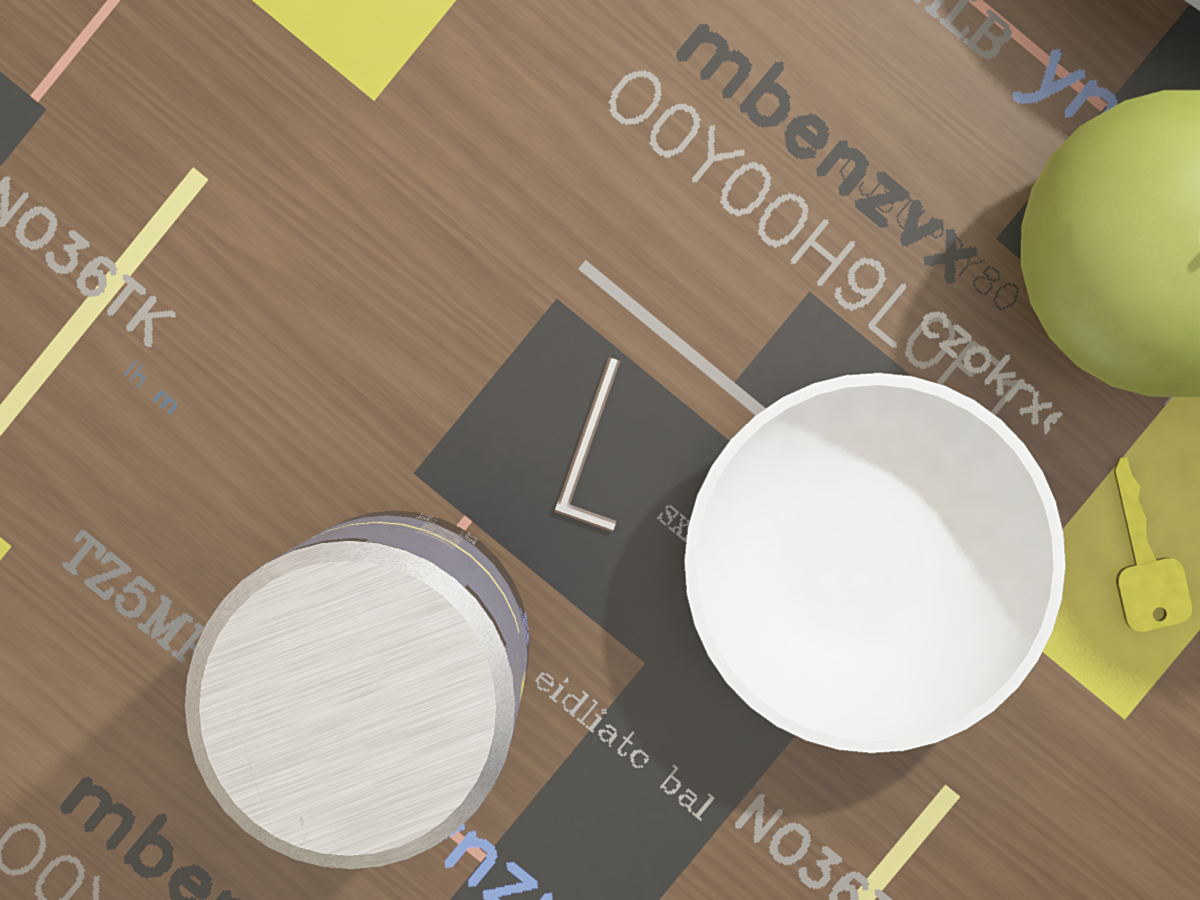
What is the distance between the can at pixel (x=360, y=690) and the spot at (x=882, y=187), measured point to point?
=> Estimated: 211 mm.
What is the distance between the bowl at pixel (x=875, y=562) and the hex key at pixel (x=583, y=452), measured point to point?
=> Estimated: 86 mm.
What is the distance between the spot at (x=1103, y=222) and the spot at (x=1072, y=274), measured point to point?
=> Estimated: 15 mm.
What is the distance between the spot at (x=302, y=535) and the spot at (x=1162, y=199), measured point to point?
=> Estimated: 245 mm.
